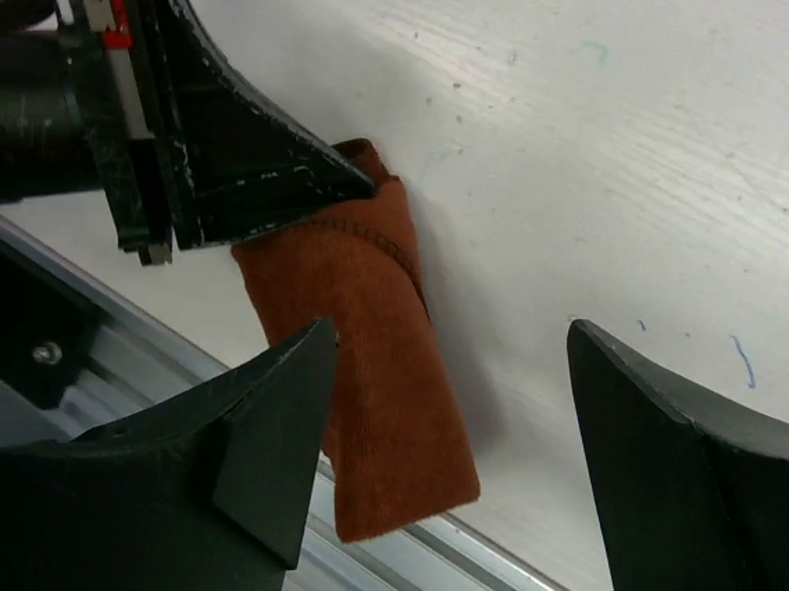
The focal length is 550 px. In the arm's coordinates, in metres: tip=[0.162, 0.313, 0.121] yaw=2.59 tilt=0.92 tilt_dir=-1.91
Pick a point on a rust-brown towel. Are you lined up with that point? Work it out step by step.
Rust-brown towel: pixel (343, 265)
Where the gripper would land if lowered vertically: (518, 307)
Gap right in the image: about -0.062 m
Gap up in the image: about 0.019 m
Image right, in the arm's axes = (cos(yaw), sin(yaw)) = (cos(2.59), sin(2.59)) = (-0.852, 0.524)
Image up, in the arm's axes = (-sin(yaw), cos(yaw)) = (-0.524, -0.852)
Move = gap right * image right + gap up * image up = -0.062 * (-0.852, 0.524) + 0.019 * (-0.524, -0.852) = (0.043, -0.049) m
New position = tip + move = (0.162, 0.313) + (0.043, -0.049) = (0.205, 0.264) m
Length of the move = sqrt(0.043^2 + (-0.049)^2) = 0.065 m
Lined up (within 0.02 m)? 0.065 >= 0.02, so no
